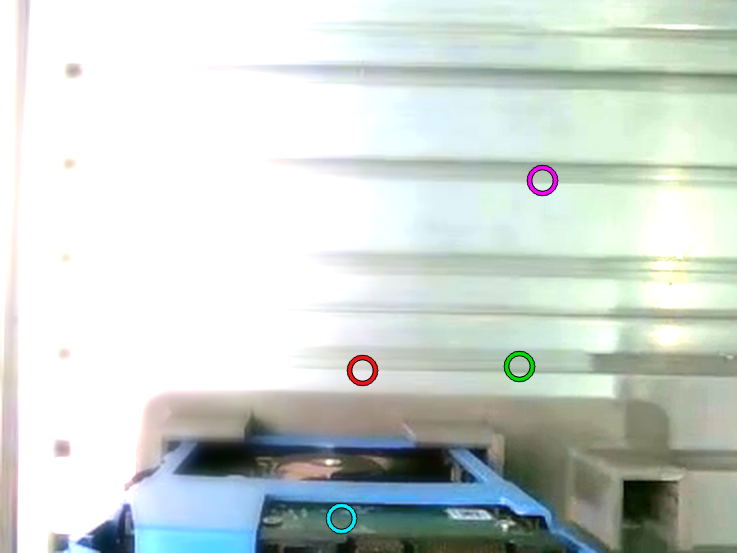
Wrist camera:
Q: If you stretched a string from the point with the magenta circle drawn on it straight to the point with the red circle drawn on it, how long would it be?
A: ~10.9 cm
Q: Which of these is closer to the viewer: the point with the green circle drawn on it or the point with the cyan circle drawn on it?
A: The point with the cyan circle drawn on it
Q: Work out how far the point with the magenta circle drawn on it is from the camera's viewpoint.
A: ~33.1 cm
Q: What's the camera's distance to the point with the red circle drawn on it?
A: ~32.1 cm
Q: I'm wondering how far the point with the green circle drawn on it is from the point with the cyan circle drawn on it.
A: ~16.0 cm
